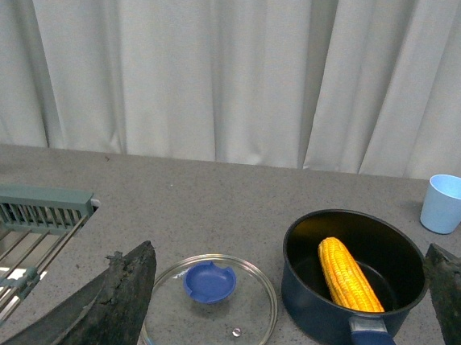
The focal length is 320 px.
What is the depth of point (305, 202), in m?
0.61
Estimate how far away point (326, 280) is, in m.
0.41
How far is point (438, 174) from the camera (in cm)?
70.7
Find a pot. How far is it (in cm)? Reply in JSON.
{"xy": [309, 301], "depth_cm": 34.4}
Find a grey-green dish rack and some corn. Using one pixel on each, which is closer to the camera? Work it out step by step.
Grey-green dish rack: at (40, 210), depth ~ 60.3 cm
Corn: at (349, 274), depth ~ 38.2 cm
Comparison: 38.2 < 60.3
Answer: corn
